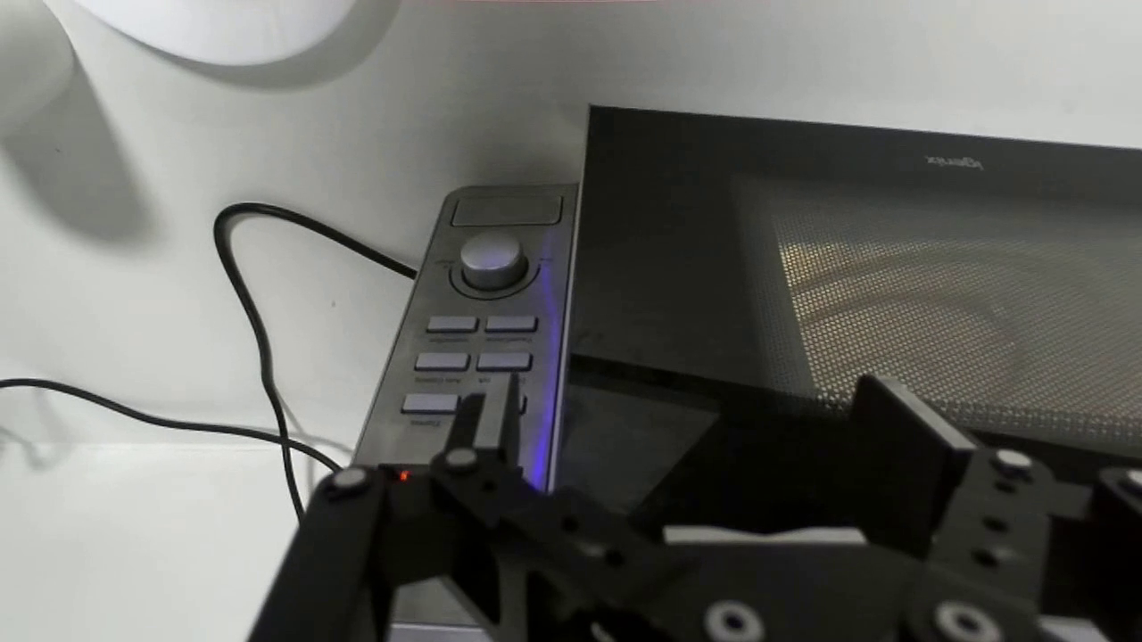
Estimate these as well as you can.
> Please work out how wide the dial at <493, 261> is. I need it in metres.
0.032
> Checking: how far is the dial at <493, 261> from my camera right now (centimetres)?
29.1
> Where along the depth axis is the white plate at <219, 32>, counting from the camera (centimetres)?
31.8
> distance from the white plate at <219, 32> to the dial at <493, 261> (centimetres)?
19.2
